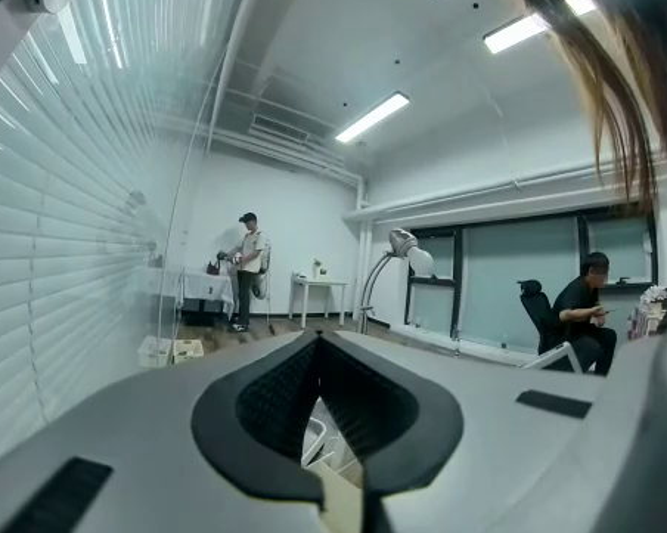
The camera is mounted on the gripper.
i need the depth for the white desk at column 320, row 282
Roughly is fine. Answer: 145 inches
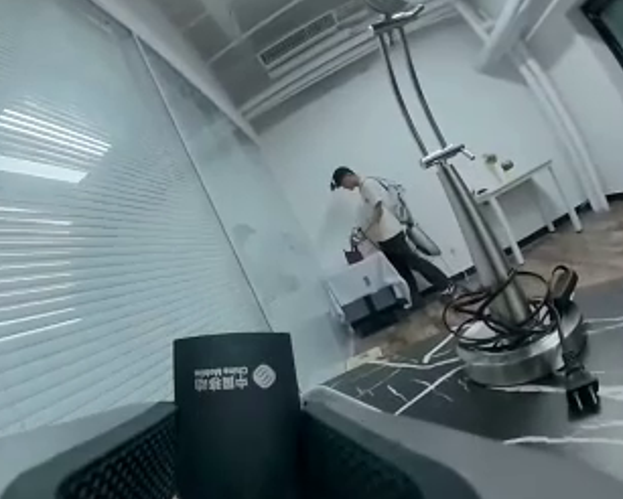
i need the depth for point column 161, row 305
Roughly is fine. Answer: 25 inches
